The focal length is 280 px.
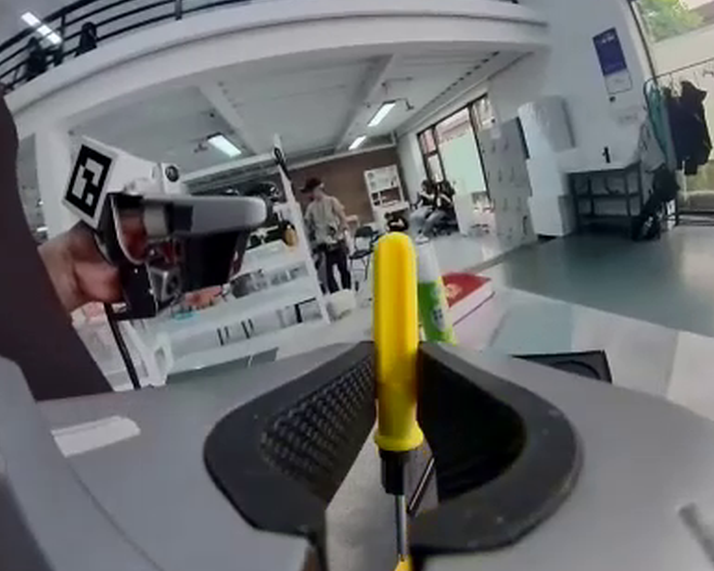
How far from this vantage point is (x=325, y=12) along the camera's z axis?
5.255 feet

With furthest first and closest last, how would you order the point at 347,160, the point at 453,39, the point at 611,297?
1. the point at 347,160
2. the point at 453,39
3. the point at 611,297

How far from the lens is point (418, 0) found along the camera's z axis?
1.653m

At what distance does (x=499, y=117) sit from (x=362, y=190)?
2852 mm

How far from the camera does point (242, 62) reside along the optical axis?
5.616 ft

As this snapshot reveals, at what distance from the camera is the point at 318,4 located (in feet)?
5.178

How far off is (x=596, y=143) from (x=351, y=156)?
410.1 centimetres

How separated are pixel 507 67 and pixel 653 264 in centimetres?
320.3

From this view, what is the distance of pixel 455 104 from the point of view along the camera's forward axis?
3.948 metres

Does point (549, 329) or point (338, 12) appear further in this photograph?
point (338, 12)

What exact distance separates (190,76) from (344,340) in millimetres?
2431

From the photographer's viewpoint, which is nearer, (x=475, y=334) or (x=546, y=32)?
(x=475, y=334)

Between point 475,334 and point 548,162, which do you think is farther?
point 548,162

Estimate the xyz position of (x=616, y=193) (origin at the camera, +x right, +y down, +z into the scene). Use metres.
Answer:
(2.686, -0.791, 2.074)

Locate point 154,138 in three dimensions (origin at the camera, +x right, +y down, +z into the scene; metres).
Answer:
(-2.998, -1.898, 3.274)

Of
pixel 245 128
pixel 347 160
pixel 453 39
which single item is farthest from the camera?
pixel 347 160

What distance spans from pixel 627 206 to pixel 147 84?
451.1cm

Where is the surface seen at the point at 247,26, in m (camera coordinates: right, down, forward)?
(-0.973, -1.967, 1.581)

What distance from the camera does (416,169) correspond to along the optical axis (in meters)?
4.713

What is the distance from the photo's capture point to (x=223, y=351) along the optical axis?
8.746ft

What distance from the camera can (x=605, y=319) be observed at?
1.495ft

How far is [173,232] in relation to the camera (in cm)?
21.2

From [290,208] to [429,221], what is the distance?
3.163m
